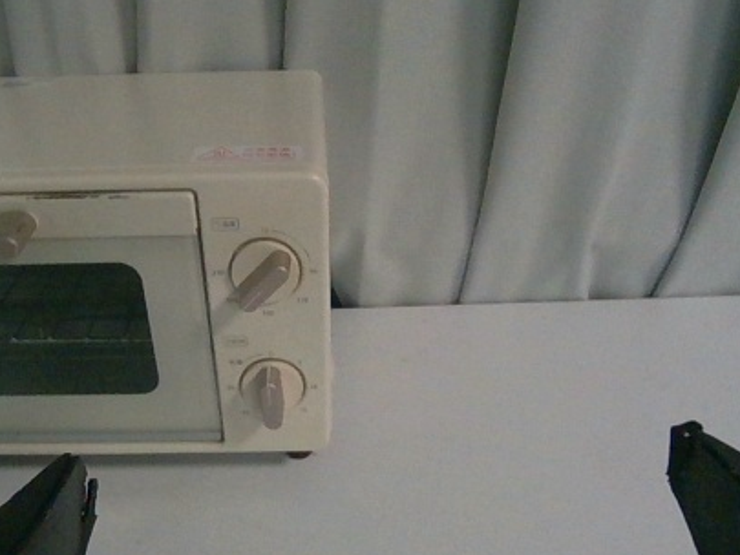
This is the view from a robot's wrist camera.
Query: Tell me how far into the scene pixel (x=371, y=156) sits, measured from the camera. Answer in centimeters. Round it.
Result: 55 centimeters.
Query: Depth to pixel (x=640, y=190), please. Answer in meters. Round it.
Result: 0.58 meters.
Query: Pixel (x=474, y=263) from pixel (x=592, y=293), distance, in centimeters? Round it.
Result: 11 centimeters.
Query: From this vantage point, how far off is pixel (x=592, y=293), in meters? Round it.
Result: 0.64 meters.
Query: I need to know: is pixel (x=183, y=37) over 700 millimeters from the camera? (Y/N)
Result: N.
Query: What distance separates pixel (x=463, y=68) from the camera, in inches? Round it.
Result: 21 inches.
